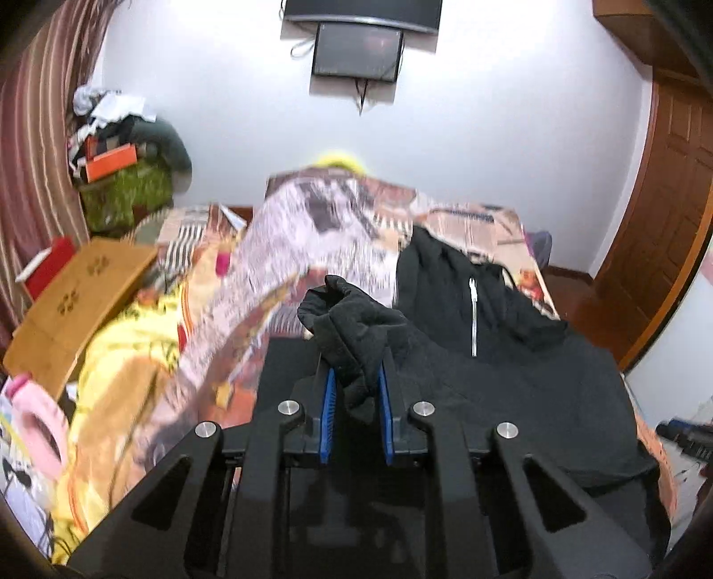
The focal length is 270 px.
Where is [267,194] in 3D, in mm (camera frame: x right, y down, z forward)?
(-216, -224, 605)

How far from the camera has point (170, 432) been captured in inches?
9.27

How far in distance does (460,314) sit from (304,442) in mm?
309

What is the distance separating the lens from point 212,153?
1.186 meters

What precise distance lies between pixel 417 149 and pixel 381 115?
0.253 meters

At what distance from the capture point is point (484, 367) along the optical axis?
0.910 feet

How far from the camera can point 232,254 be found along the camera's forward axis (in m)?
0.498

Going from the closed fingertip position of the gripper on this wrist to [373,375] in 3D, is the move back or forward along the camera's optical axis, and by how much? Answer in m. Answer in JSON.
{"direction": "back", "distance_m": 0.032}

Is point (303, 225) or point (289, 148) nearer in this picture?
point (303, 225)

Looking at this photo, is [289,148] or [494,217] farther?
[289,148]

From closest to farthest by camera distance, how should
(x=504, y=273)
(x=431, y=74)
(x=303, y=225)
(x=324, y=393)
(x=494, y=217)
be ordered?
(x=324, y=393), (x=504, y=273), (x=303, y=225), (x=494, y=217), (x=431, y=74)

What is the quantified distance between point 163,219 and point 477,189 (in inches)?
59.33

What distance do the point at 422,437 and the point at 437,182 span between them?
4.826ft

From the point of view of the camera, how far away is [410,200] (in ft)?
2.314

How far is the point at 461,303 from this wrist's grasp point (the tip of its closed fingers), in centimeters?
25.4

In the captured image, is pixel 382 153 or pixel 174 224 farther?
pixel 382 153

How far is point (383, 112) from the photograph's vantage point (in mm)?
1118

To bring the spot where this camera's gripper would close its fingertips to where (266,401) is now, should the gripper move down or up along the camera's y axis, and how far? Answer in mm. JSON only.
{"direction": "down", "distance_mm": 95}

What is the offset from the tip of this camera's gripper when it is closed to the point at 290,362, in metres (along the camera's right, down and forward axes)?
(-0.082, 0.056, 0.189)

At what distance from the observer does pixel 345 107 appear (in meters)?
1.102

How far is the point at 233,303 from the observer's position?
16.74 inches

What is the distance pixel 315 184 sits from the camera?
593mm

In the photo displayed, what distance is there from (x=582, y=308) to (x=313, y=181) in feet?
6.137

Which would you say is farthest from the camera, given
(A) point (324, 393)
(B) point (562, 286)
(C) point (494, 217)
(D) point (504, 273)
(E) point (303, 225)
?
(B) point (562, 286)

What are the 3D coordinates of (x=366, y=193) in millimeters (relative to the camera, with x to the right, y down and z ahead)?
(21, -235, 652)

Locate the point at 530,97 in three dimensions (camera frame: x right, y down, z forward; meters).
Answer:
(0.931, -1.029, 0.984)

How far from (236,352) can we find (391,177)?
4.039 feet
